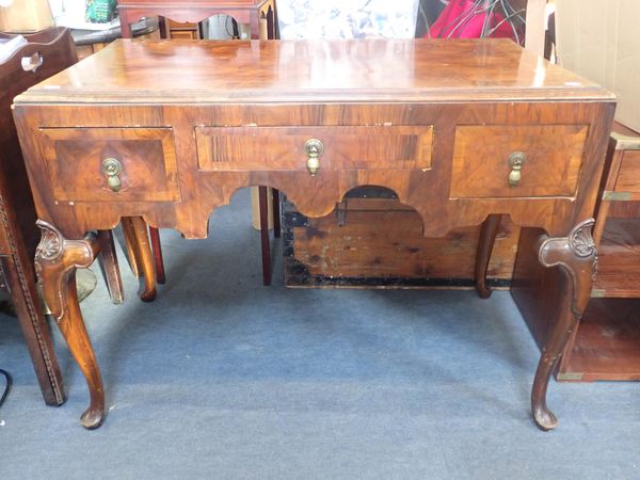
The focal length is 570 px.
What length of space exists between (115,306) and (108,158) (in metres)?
0.81

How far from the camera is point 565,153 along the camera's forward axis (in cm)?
98

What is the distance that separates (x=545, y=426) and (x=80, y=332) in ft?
3.27

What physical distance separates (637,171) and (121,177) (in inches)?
38.4

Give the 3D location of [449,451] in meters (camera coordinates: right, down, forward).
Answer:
(0.27, 0.44, 1.19)

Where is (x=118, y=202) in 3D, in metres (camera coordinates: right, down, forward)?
(-0.35, -0.07, 1.01)

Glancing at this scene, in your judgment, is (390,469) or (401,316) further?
(401,316)

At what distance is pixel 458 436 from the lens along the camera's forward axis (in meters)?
1.23

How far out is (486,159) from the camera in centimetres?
98

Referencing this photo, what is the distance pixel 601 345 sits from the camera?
1.45 m

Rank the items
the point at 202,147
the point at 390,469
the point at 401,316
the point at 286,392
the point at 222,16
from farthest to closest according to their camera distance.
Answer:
the point at 222,16 → the point at 401,316 → the point at 286,392 → the point at 390,469 → the point at 202,147

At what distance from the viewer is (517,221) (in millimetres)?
1037

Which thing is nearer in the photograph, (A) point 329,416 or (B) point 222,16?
(A) point 329,416

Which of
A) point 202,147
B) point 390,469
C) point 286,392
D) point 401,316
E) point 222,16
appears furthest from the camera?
point 222,16

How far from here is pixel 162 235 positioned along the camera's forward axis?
2.09m

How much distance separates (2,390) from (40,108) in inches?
30.3

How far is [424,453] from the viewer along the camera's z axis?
1.19m

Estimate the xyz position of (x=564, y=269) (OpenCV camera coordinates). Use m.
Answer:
(0.47, 0.06, 1.09)

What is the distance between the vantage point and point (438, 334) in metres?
1.55

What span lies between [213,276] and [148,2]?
0.82 metres

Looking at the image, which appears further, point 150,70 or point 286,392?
point 286,392

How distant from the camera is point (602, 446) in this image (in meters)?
1.20

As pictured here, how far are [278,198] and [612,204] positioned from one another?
1103mm
